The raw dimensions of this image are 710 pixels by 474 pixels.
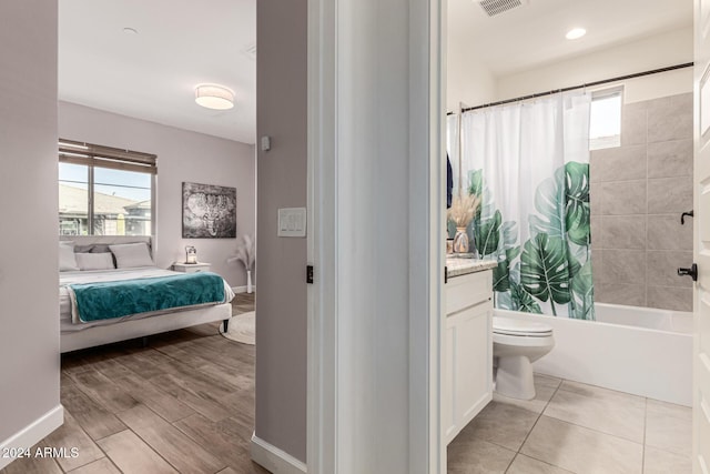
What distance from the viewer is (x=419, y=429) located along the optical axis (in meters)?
1.21

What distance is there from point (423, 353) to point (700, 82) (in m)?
1.26

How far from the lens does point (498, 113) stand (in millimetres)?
2996

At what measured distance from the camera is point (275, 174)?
4.96 feet

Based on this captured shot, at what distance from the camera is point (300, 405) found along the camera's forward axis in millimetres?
1431

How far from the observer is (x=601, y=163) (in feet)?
10.9

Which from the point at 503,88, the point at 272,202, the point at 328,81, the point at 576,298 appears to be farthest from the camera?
the point at 503,88

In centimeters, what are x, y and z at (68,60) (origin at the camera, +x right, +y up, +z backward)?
(-275, 169, -334)

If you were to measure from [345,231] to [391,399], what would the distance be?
2.09 ft

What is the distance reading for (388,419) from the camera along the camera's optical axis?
49.9 inches

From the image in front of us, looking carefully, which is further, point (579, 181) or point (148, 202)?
point (148, 202)

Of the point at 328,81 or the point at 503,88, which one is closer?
the point at 328,81

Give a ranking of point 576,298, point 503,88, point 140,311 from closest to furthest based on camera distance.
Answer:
point 576,298
point 140,311
point 503,88

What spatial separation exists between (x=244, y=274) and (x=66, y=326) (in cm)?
363

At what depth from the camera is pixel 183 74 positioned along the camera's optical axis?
12.0 feet

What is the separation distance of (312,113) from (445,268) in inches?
28.5

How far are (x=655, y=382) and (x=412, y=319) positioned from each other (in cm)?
207

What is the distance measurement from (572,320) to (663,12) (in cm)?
254

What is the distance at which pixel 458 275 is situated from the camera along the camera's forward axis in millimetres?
1621

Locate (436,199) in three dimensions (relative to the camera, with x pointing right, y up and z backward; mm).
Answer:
(285, 132, -1217)

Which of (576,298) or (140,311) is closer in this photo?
(576,298)

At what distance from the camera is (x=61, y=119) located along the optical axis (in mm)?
4312

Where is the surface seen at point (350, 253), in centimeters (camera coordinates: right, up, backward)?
(-2, -6, -119)
